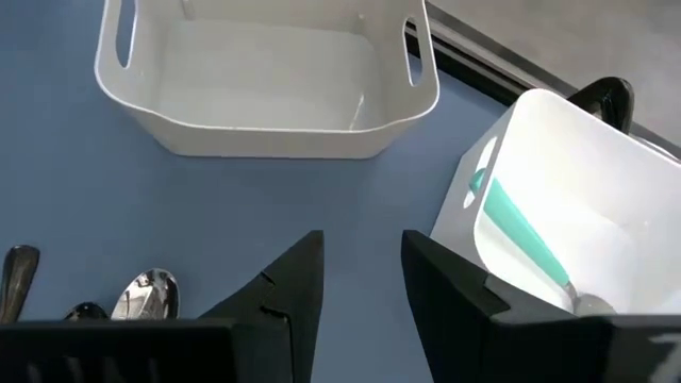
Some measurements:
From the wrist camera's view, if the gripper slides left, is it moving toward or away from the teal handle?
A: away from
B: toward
A
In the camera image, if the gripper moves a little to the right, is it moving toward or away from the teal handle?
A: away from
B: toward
B
